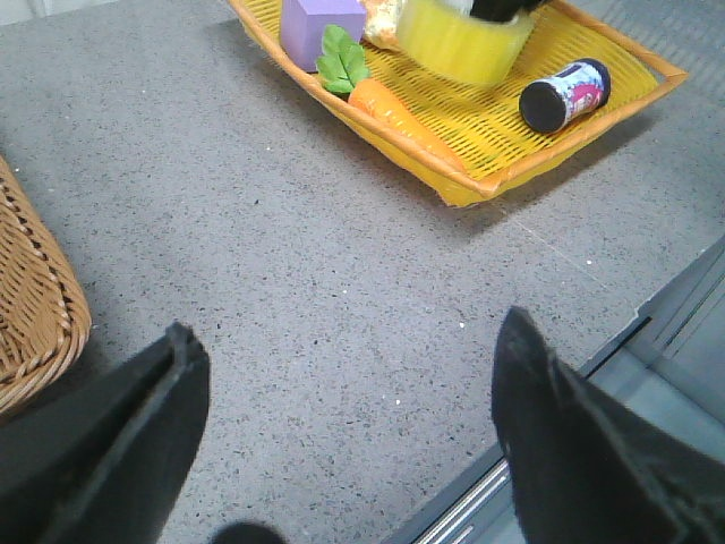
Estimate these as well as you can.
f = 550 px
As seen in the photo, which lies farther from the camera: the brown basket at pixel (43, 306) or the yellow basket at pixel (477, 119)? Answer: The yellow basket
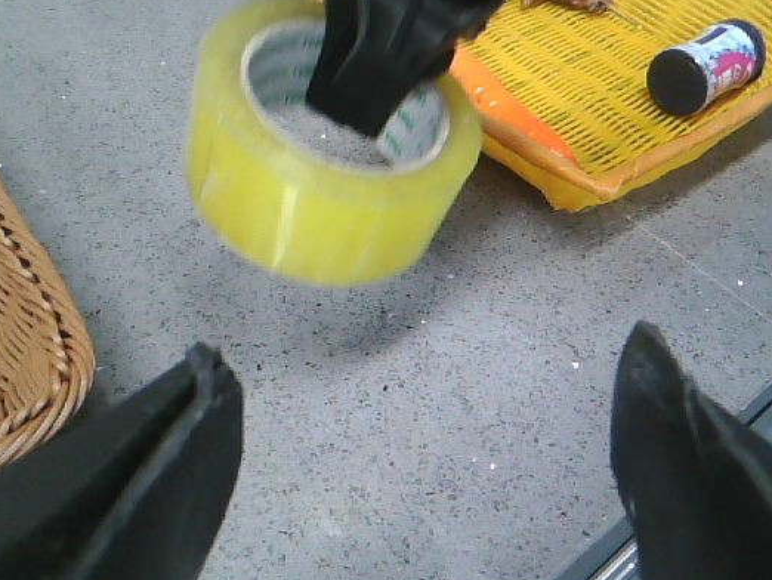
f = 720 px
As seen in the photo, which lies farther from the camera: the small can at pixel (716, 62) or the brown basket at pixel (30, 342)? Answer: The small can
